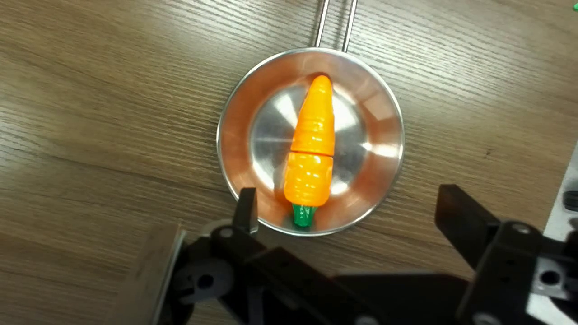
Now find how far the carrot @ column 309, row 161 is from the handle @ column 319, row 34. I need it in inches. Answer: 4.0
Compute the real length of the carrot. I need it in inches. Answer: 4.5
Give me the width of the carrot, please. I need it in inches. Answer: 1.3
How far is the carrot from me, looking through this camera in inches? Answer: 9.4
